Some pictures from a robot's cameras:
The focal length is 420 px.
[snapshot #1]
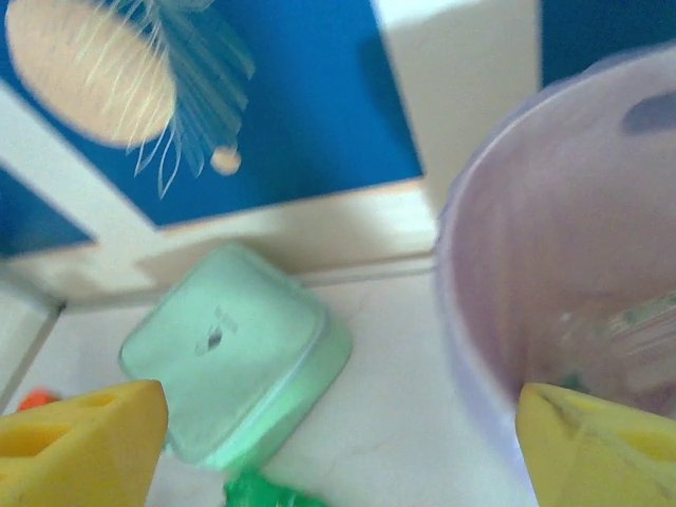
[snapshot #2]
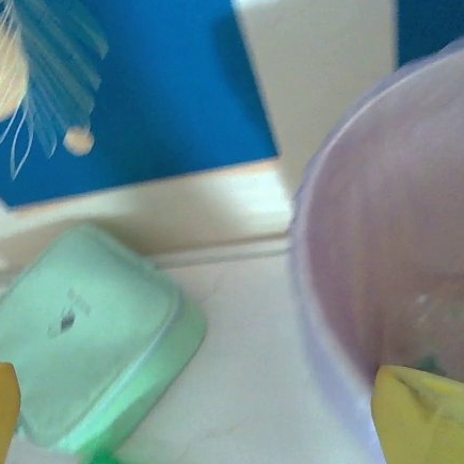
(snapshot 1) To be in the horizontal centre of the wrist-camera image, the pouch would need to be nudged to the right.
